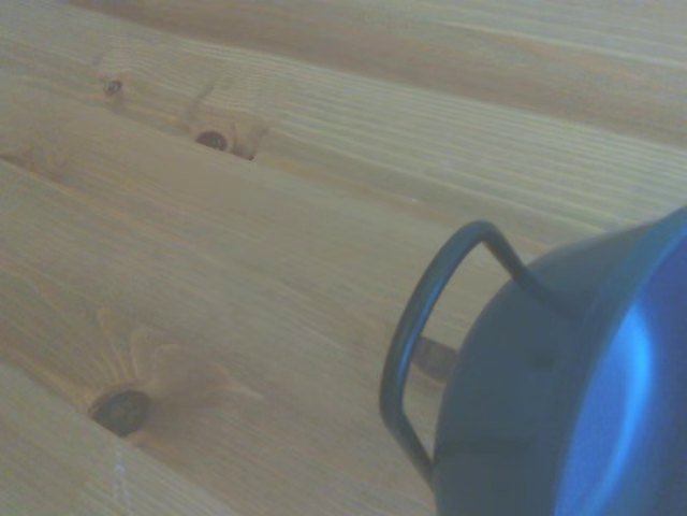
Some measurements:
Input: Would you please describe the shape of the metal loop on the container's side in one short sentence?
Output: It is a curved, open loop.
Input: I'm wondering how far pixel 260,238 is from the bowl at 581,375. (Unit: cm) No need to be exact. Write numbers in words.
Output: Twenty centimetres
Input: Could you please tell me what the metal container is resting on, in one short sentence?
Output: The metal container is resting on a wooden surface.
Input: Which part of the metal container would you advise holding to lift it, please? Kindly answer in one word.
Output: Handle
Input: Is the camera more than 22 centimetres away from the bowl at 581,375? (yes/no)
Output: No
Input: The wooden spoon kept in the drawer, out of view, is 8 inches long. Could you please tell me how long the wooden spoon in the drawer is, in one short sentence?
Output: The wooden spoon in the drawer is 8 inches long.
